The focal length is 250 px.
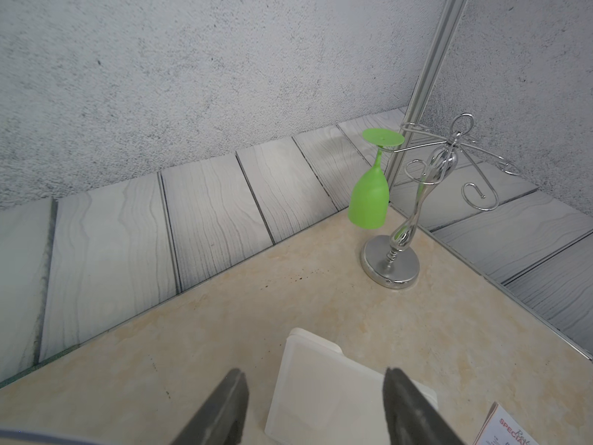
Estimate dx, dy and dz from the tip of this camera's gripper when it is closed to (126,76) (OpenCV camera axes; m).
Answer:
(-0.197, -0.209, 0.208)

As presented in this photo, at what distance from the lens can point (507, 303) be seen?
1.827ft

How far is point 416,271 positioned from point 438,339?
14.6 cm

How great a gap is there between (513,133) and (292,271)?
563 millimetres

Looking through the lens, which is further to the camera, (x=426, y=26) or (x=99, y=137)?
(x=426, y=26)

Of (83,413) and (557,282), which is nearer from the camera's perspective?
(83,413)

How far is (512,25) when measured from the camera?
0.476 meters

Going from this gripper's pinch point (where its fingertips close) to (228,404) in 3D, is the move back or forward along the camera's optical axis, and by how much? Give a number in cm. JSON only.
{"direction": "back", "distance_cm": 2.0}

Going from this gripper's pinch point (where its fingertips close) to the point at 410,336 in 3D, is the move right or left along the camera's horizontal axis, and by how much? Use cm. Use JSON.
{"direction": "right", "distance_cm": 22.6}

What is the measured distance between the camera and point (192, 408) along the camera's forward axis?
0.373 meters

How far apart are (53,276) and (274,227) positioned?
1.214 ft

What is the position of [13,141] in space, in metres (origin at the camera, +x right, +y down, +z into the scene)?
(-0.288, -0.077, 0.273)

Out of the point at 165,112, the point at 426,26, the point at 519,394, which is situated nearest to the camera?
the point at 165,112

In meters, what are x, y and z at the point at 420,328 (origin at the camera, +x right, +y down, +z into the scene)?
(0.259, 0.206, 0.497)

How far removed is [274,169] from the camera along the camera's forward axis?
0.507 meters

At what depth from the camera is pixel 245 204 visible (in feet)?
1.658

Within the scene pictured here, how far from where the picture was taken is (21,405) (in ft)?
1.175

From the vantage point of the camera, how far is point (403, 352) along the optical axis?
1.505 ft

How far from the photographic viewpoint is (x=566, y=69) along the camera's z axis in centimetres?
44.0

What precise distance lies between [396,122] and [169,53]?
536 millimetres

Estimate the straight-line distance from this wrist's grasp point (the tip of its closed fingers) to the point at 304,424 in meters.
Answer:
0.265

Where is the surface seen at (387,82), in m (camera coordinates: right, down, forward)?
(0.207, -0.295, 0.567)

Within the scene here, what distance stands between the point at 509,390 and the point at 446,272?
25.0 centimetres

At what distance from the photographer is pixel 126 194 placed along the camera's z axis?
0.367m

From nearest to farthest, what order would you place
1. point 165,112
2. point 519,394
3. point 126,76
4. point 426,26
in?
1. point 126,76
2. point 165,112
3. point 519,394
4. point 426,26

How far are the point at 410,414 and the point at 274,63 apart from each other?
0.436m
